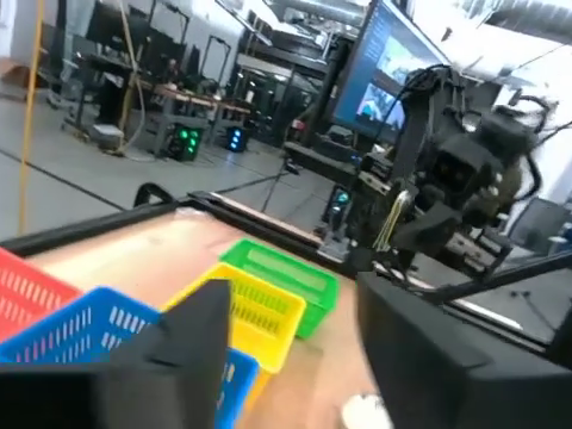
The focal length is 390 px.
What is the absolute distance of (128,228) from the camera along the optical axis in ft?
1.915

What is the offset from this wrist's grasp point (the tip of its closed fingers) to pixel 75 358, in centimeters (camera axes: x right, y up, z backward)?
(-17.3, -9.7, -19.0)

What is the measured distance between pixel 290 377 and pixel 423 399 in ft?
1.160

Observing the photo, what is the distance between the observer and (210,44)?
5.254 metres

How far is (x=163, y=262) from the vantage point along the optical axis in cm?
52.7

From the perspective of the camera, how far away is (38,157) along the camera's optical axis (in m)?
3.157

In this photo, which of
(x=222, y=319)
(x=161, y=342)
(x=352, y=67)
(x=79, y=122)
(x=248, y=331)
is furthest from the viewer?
(x=79, y=122)

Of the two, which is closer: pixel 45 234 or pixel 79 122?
pixel 45 234

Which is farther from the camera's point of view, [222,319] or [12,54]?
[12,54]

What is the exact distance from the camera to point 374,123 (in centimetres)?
138.7

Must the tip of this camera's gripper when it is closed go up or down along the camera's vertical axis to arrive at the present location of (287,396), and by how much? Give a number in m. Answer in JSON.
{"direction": "down", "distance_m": 0.156}

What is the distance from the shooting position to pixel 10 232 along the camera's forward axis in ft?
6.399

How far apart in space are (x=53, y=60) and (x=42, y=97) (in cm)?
53.7

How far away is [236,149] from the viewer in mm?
5966

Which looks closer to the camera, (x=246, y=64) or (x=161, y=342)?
(x=161, y=342)

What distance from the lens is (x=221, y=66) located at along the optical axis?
17.655 ft

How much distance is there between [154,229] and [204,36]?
17.197 feet

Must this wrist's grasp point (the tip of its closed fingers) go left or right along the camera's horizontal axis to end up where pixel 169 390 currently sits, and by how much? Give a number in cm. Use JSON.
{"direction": "left", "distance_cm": 1.8}

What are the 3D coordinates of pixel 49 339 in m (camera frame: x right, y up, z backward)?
(-0.172, -0.091, -0.265)

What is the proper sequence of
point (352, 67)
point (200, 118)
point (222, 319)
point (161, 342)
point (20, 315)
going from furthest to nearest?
point (200, 118) > point (352, 67) > point (20, 315) > point (222, 319) > point (161, 342)

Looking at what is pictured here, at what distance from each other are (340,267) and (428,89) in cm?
35.6

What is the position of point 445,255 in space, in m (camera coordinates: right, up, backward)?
(0.174, -0.046, -0.439)

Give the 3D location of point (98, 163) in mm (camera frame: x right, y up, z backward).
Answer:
(-1821, 491, -3608)

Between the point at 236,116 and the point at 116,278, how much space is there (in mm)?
5593

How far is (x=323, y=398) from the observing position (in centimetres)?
38.7

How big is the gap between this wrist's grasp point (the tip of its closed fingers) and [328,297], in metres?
0.423

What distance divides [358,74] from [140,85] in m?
3.842
